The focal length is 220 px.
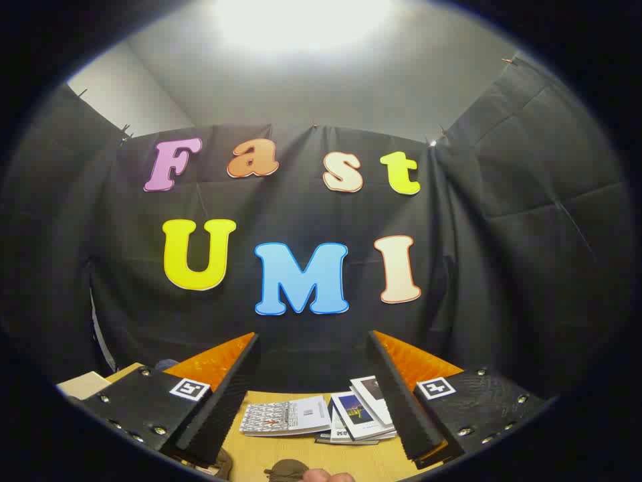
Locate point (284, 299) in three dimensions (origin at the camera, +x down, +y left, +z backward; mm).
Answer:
(251, 136, -787)

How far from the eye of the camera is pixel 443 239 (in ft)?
2.861

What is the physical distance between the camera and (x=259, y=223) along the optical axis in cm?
83.6

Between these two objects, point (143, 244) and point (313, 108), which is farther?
point (313, 108)

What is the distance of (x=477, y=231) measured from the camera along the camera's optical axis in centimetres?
70.5

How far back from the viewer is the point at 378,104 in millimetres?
1844

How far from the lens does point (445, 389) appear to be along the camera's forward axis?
0.058 meters

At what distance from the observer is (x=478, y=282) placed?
66.1 centimetres

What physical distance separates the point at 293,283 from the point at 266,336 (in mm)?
259

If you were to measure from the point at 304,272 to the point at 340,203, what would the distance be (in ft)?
1.169

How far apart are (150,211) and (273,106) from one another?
6.642 feet

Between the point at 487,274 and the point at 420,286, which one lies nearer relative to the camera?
the point at 487,274

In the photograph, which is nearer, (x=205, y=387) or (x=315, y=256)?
(x=205, y=387)

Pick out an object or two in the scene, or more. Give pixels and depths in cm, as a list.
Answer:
- square black-and-white marker tag (189, 389): 5.6 cm

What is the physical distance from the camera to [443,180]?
912 mm

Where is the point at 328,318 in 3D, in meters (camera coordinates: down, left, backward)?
(0.339, -0.030, -0.787)

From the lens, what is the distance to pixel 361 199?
92.6 cm

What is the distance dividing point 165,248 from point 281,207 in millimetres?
534
